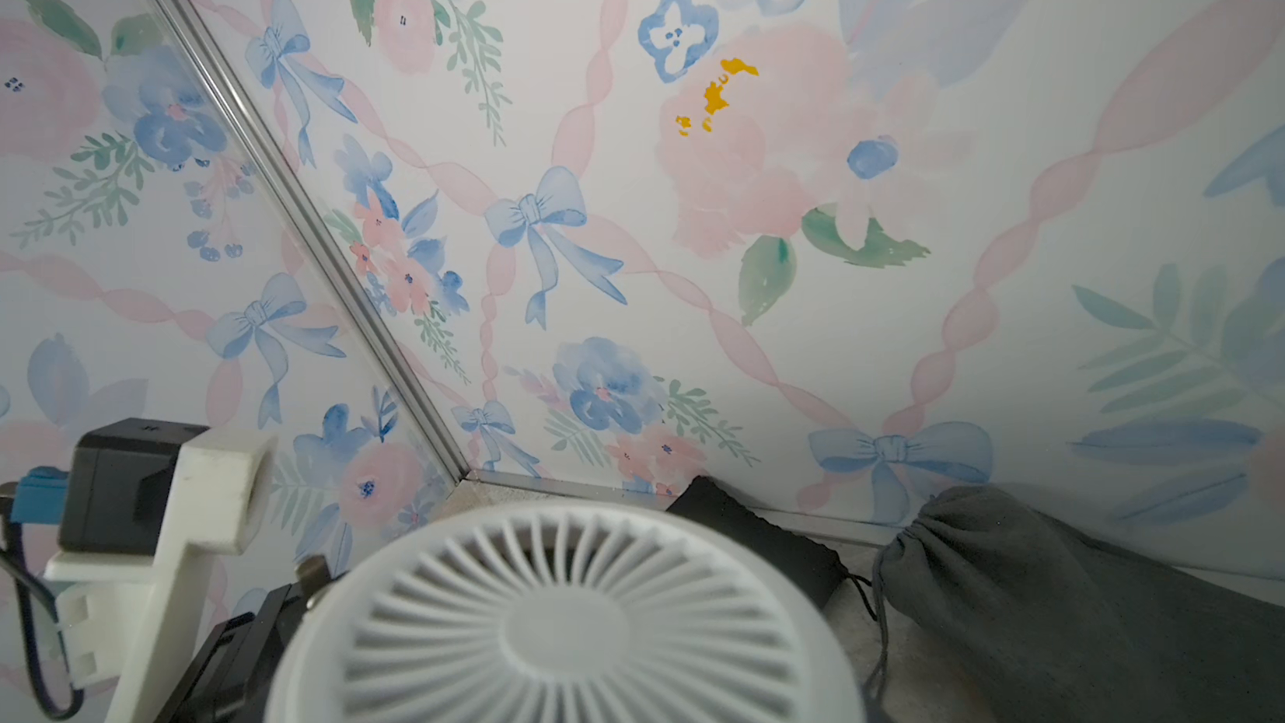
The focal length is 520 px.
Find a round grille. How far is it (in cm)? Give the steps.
Location: (549, 642)
Edge pixels: (292, 644), (836, 644)
Apparent span = 836 − 292 = 544 px
Real span ≈ 6.7 cm
Distance = focal length × real span / apparent span = 520 × 6.7 / 544 = 6.4 cm
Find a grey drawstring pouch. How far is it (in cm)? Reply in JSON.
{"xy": [1145, 678], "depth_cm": 29.7}
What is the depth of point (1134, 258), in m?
0.30
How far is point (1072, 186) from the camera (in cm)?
30.0
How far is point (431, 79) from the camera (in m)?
0.55
